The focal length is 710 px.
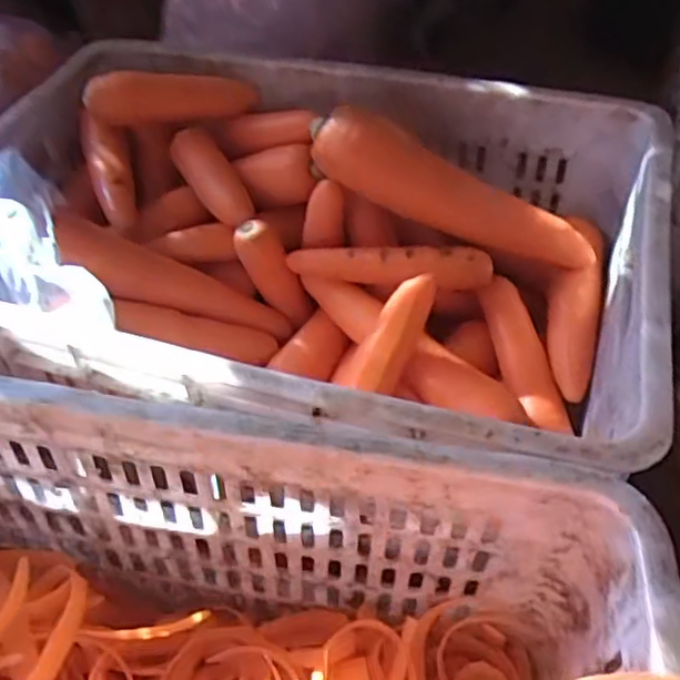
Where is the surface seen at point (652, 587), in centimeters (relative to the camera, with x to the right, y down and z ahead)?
(13.0, 10.3, 29.9)

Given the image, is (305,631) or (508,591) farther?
(305,631)

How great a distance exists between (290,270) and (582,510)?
34.1 cm

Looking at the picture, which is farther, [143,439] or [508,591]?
[508,591]

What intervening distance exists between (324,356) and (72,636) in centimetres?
28.2

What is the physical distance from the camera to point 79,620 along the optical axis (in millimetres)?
426

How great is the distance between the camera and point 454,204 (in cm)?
58.8

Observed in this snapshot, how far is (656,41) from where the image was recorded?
1399 millimetres

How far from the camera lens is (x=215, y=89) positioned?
659 millimetres

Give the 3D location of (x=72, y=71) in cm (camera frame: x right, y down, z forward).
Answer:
(-24.6, -24.7, 65.6)

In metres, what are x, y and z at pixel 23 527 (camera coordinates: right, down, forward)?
(-0.202, 0.120, 0.456)

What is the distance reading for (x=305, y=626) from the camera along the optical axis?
469mm

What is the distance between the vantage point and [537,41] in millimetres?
1382

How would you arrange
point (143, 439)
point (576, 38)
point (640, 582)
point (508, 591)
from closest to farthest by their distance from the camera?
point (640, 582), point (143, 439), point (508, 591), point (576, 38)

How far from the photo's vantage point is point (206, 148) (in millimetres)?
633

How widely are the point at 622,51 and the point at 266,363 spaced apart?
1173mm

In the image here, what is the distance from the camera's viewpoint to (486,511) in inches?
13.95

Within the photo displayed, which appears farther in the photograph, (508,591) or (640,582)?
(508,591)

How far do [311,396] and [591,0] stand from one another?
50.87 inches

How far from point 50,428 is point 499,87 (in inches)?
18.01

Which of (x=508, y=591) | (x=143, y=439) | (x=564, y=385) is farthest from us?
(x=564, y=385)

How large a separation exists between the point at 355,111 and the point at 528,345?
23.1 centimetres

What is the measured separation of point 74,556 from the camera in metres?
0.470
